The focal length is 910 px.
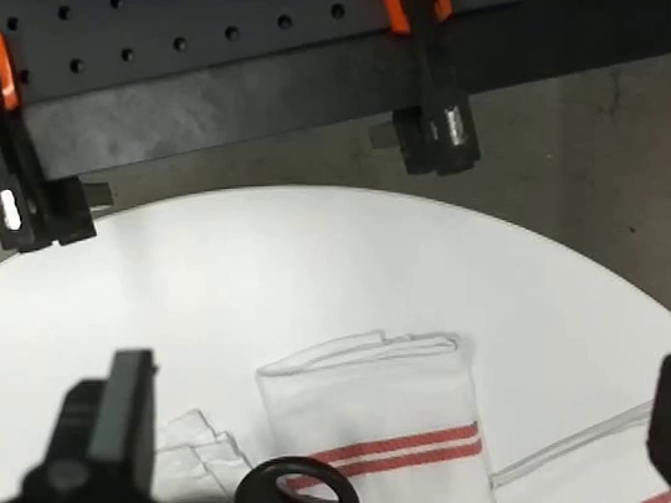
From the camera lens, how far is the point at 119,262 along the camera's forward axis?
68.3 cm

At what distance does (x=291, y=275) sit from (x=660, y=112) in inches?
37.80

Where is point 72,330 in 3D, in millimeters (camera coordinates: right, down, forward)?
(-204, 62, 687)

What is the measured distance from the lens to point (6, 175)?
483mm

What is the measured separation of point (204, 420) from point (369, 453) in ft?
0.43

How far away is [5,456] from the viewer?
0.69 meters

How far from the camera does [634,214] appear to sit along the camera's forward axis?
147.5 cm

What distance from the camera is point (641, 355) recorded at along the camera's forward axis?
715 mm

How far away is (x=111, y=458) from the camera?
0.12 meters

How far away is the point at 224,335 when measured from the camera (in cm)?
69.3

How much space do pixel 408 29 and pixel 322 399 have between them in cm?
30.6

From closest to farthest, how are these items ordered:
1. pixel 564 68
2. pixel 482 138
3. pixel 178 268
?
pixel 564 68 → pixel 178 268 → pixel 482 138

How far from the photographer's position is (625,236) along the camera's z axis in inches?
58.15

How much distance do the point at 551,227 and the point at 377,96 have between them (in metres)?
0.98

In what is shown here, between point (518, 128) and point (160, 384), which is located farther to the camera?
point (518, 128)

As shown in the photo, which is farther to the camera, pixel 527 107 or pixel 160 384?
pixel 527 107

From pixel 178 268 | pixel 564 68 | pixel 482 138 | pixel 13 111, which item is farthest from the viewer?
pixel 482 138

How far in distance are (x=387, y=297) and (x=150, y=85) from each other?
26.8 centimetres

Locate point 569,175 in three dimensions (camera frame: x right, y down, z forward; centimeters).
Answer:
(35.5, -11.5, 145.8)

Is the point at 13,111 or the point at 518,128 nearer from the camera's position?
the point at 13,111

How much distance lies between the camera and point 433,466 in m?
0.71

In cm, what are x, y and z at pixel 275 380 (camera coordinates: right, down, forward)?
(-4.7, 9.9, 69.4)

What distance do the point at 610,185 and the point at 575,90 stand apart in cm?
15.7
